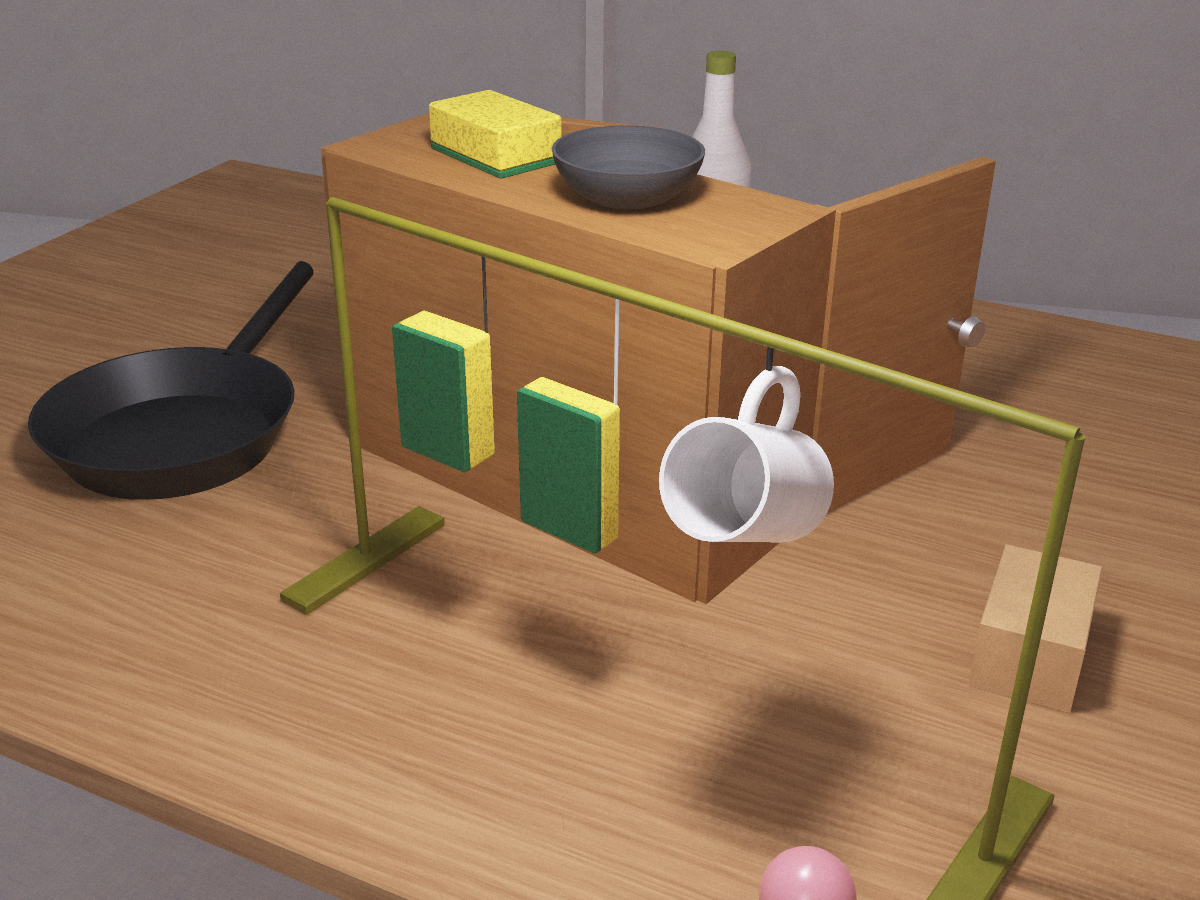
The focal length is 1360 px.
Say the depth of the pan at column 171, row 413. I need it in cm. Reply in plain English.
The pan at column 171, row 413 lies at roughly 133.9 centimetres from the camera.
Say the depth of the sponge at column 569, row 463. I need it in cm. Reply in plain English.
The sponge at column 569, row 463 lies at roughly 89.6 centimetres from the camera.
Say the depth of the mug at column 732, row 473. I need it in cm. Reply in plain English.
The mug at column 732, row 473 lies at roughly 87.3 centimetres from the camera.
